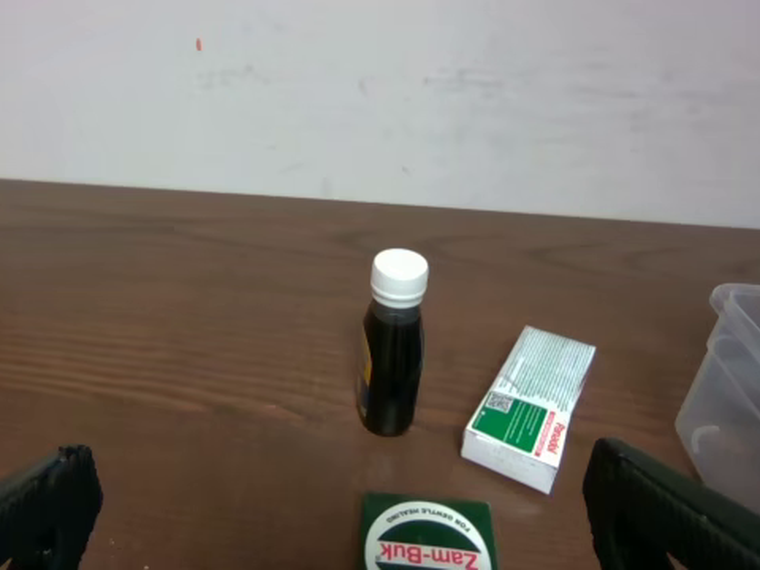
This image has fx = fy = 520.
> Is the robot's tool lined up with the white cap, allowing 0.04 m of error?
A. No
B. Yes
A
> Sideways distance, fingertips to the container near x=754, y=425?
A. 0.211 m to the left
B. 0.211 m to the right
B
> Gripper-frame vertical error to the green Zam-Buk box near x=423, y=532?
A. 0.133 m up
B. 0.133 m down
B
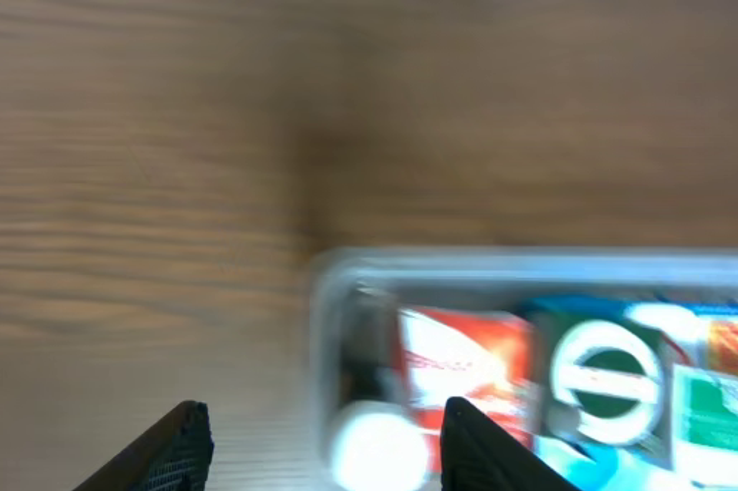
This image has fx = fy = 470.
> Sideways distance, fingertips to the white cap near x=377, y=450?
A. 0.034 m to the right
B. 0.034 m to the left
A
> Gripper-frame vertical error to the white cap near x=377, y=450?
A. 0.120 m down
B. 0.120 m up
A
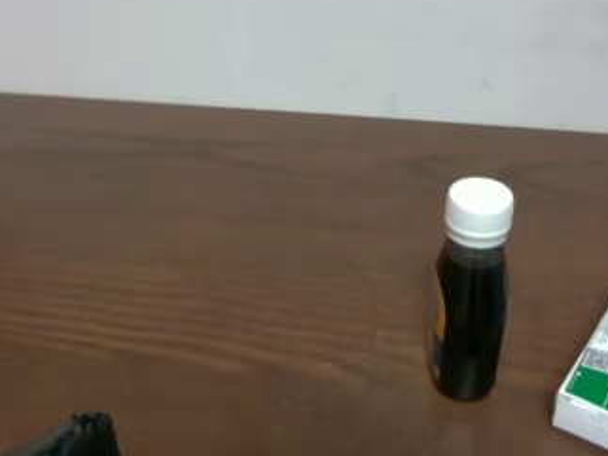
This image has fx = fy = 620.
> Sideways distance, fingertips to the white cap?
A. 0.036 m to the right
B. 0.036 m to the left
A
